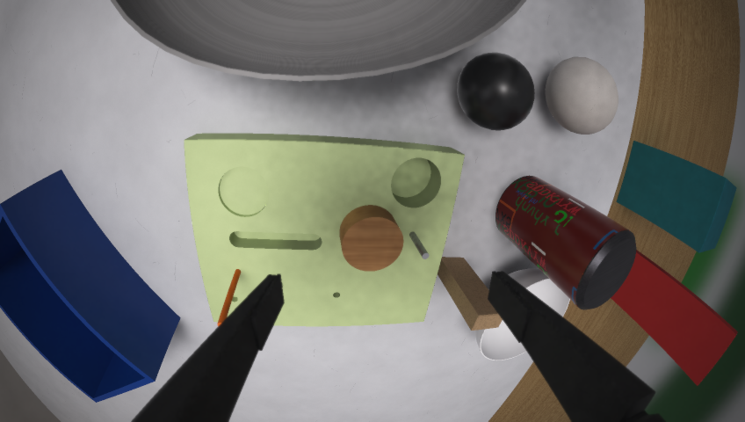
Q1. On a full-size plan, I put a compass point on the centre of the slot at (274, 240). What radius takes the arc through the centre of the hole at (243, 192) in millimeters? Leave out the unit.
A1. 42

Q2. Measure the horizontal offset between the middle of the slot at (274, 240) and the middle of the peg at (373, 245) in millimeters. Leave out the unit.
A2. 69

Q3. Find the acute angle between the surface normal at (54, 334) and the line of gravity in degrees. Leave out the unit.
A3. 90

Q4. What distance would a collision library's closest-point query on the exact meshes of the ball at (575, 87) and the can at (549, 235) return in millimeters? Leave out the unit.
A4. 51

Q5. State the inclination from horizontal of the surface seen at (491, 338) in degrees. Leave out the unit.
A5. 59

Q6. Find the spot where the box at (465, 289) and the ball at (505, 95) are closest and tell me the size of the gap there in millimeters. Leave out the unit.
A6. 123

